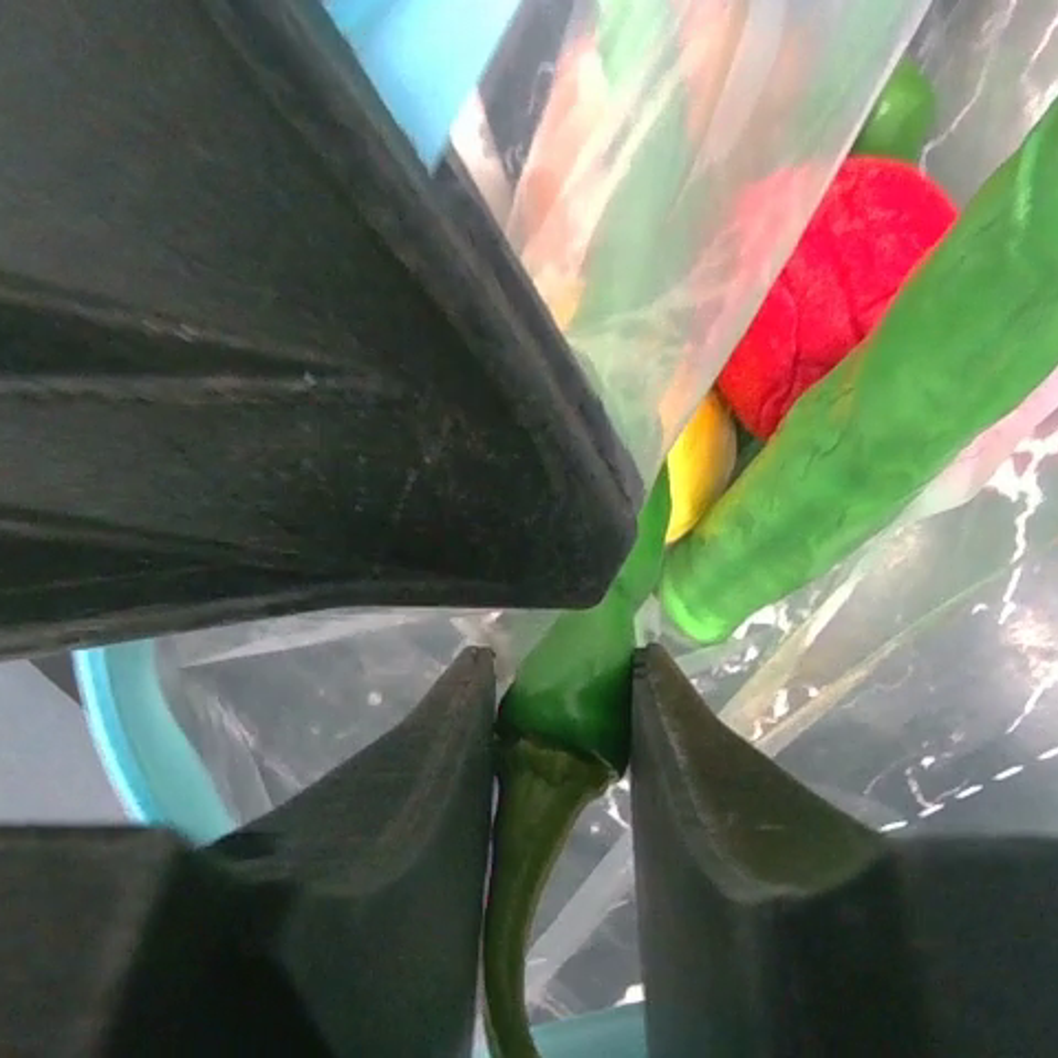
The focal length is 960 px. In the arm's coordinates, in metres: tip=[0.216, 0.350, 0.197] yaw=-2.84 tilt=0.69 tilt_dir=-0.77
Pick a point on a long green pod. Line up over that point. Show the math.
Long green pod: at (563, 721)
Spot straight below the gripper: (562, 660)
Gap right in the picture ≈ 0.007 m
Gap up in the picture ≈ -0.001 m
Picture right, in the arm's axes = (cos(yaw), sin(yaw)) = (cos(-2.84), sin(-2.84)) = (-0.955, -0.297)
Picture up, in the arm's axes = (-sin(yaw), cos(yaw)) = (0.297, -0.955)
Move = gap right · picture right + gap up · picture up = 0.007 · (-0.955, -0.297) + (-0.001) · (0.297, -0.955) = (-0.007, -0.001) m
Target = tip + move = (0.216, 0.350) + (-0.007, -0.001) = (0.209, 0.349) m
Distance to move = √((-0.007)² + (-0.001)²) = 0.007 m
Already lined up (within 0.02 m)? 0.007 < 0.02, so yes
